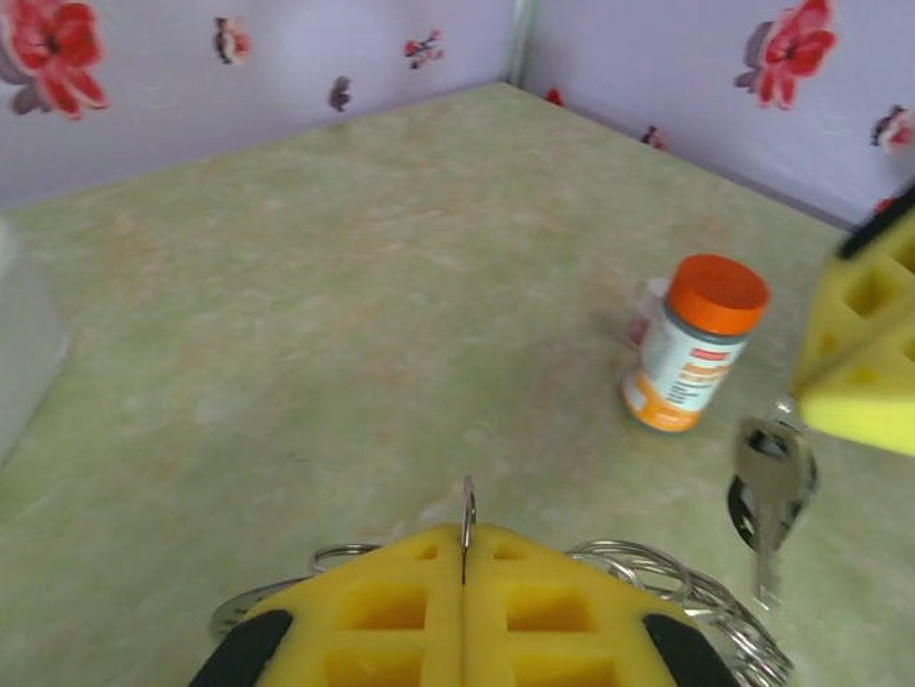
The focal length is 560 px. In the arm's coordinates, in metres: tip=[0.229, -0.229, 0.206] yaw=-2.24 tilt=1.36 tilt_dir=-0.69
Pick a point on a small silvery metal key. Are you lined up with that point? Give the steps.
Small silvery metal key: at (772, 480)
Spot straight below the gripper: below the picture
Offset right in the picture ≈ 0.088 m
Offset up in the picture ≈ 0.040 m
Picture right, in the arm's axes = (cos(yaw), sin(yaw)) = (cos(-2.24), sin(-2.24)) = (-0.620, -0.784)
Picture up, in the arm's axes = (-sin(yaw), cos(yaw)) = (0.784, -0.620)
Move = offset right · picture right + offset up · picture up = 0.088 · (-0.620, -0.784) + 0.040 · (0.784, -0.620) = (-0.023, -0.094) m
Goal = tip + move = (0.229, -0.229) + (-0.023, -0.094) = (0.206, -0.323) m
Length of the move = √((-0.023)² + (-0.094)²) = 0.097 m
Lined up (within 0.02 m)? 0.097 ≥ 0.02, so no
